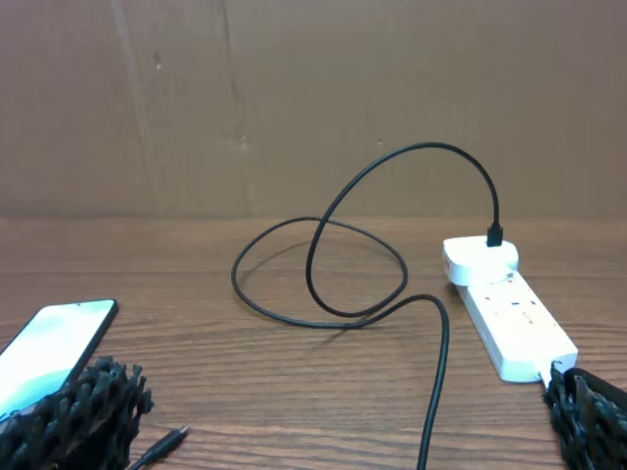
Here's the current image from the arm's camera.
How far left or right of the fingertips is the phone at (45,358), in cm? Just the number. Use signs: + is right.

-26

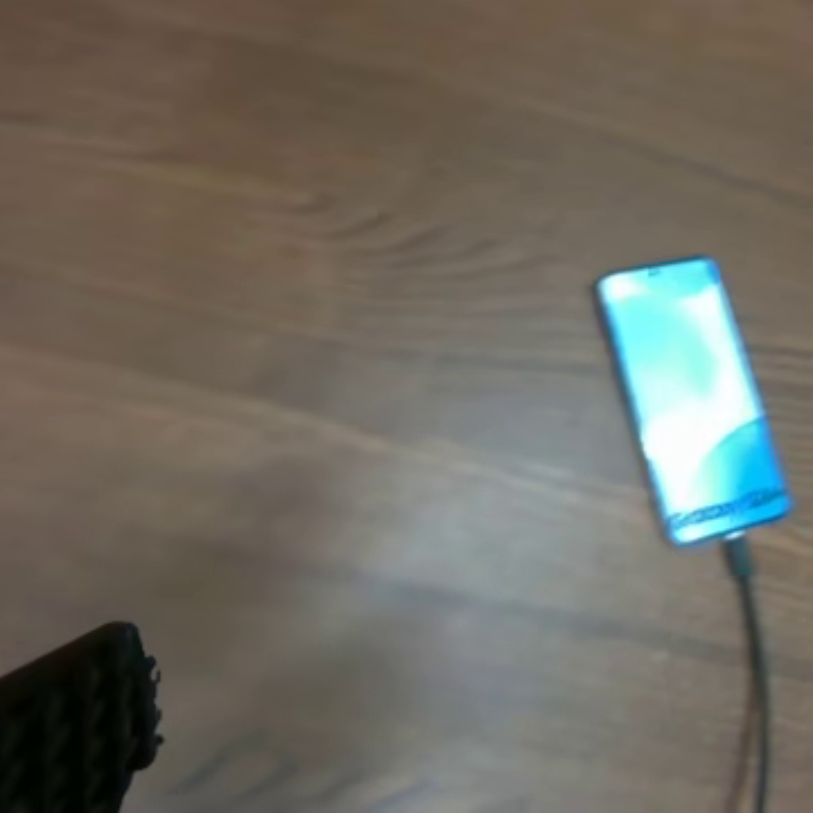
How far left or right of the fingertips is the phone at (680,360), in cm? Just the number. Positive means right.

+10

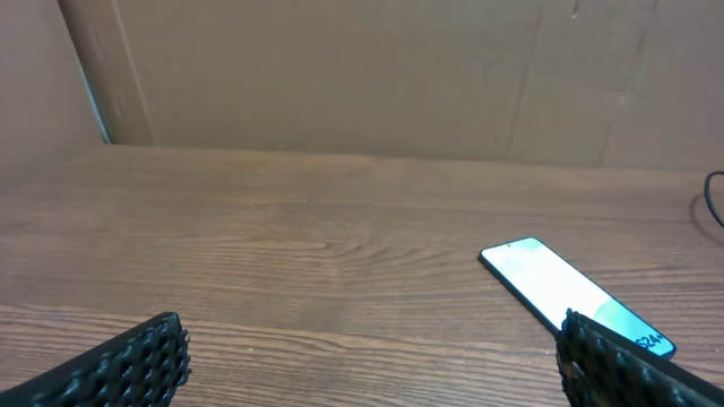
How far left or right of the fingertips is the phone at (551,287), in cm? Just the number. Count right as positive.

+17

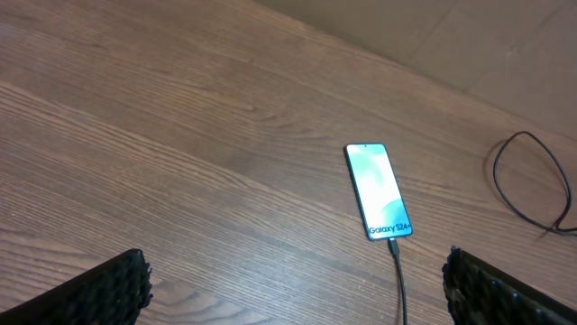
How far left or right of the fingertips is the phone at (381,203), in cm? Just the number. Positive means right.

+14

